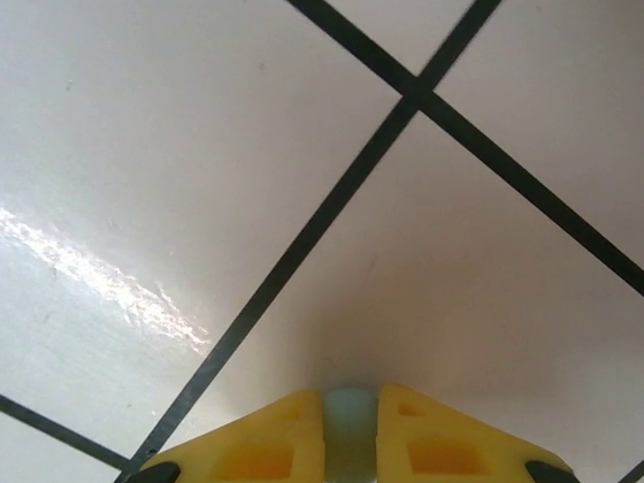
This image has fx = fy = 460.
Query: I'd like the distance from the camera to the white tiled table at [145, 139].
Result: 81 mm
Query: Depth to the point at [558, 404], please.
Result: 99 mm
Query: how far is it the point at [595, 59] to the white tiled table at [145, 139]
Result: 81 mm
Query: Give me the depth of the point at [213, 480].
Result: 60 mm
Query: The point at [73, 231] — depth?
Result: 86 mm
